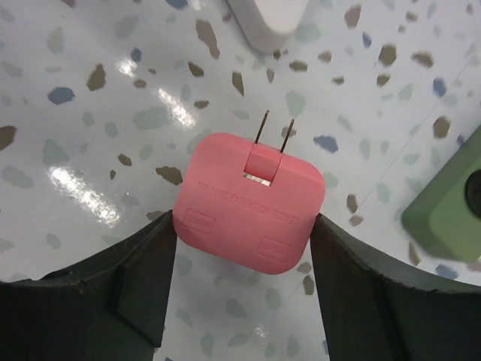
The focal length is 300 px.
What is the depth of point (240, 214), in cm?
13.5
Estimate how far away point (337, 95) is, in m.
0.22
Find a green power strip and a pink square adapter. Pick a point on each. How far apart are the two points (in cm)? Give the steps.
Green power strip: at (443, 218), depth ≈ 19.4 cm
Pink square adapter: at (251, 198), depth ≈ 13.4 cm
Difference across the image ≈ 13.0 cm
Depth difference = 19.4 - 13.4 = 6.0 cm
Total distance = √(difference across the image² + depth difference²) = √(13.0² + 6.0²) = 14.3 cm
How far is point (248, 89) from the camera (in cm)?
21.2
